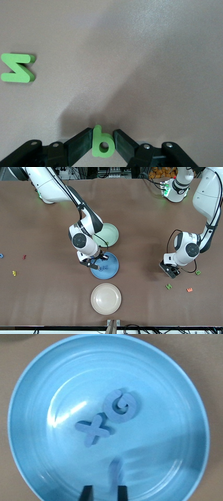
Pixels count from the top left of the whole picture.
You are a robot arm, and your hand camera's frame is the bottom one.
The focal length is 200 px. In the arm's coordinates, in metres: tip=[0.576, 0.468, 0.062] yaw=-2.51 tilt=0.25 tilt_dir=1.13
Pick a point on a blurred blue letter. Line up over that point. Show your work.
Blurred blue letter: pixel (115, 471)
Going straight down, the gripper lands at: (118, 466)
Error right in the image ≈ -0.004 m
Error up in the image ≈ -0.005 m
Image right, in the arm's axes = (cos(yaw), sin(yaw)) = (cos(-2.51), sin(-2.51)) = (-0.807, -0.590)
Image up, in the arm's axes = (-sin(yaw), cos(yaw)) = (0.590, -0.807)
Move = error right × image right + error up × image up = -0.004 × (-0.807, -0.590) + (-0.005) × (0.590, -0.807) = (0.000, 0.006) m
Target = tip + move = (0.576, 0.468) + (0.000, 0.006) = (0.576, 0.474) m
Distance to move = √(0.000² + 0.006²) = 0.006 m
Lined up already (within 0.02 m)? 0.006 < 0.02, so yes
